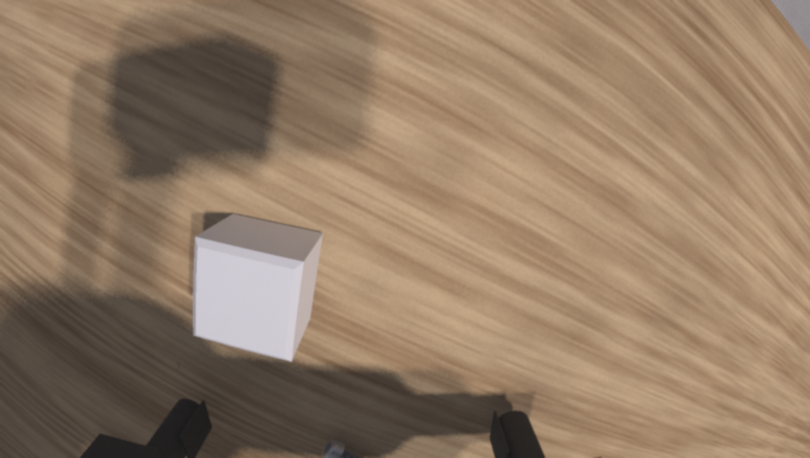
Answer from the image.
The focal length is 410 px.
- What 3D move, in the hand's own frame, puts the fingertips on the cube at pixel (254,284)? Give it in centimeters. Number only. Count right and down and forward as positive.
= [-1.3, -5.4, -1.9]
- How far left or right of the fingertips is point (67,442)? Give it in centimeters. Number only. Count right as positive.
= -14.2
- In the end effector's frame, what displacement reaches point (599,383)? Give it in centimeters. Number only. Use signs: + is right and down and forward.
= [+8.2, -0.7, +0.6]
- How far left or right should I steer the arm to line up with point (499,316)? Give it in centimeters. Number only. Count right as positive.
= +4.5
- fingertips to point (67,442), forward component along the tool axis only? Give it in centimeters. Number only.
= 0.9
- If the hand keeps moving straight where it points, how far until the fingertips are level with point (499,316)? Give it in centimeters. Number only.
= 0.5
